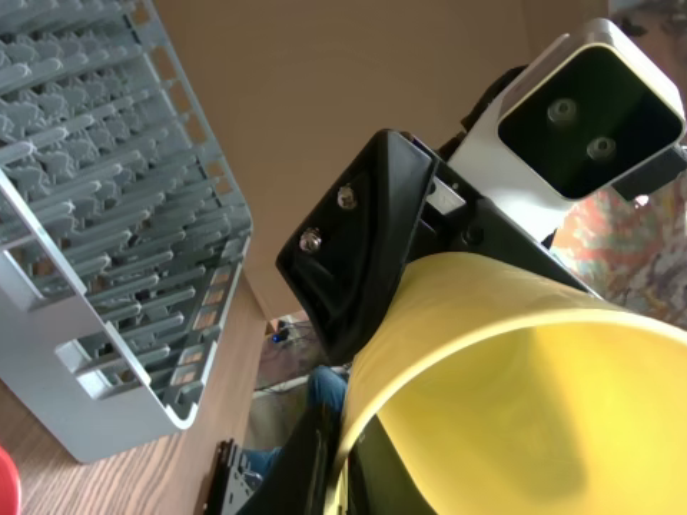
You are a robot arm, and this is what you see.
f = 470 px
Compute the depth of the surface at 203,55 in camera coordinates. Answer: 74.8 cm.
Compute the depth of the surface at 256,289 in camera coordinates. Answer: 99.0 cm.
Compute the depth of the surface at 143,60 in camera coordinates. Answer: 67.5 cm.
